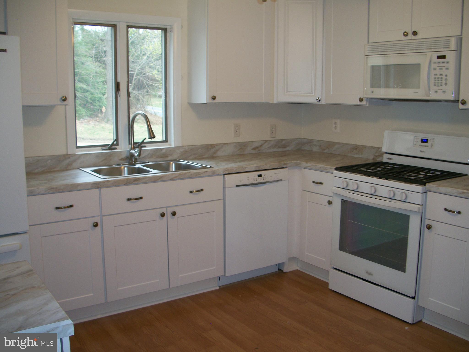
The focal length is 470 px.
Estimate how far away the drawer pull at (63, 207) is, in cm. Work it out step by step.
Opposite edges: (54, 208), (73, 206)
Physical size ≈ 11.0 cm
Apparent size = √((73 - 54)² + (208 - 206)²) = 19 px
Depth = focal length · physical size / apparent size = 470 · 11.0 / 19 = 272.1 cm
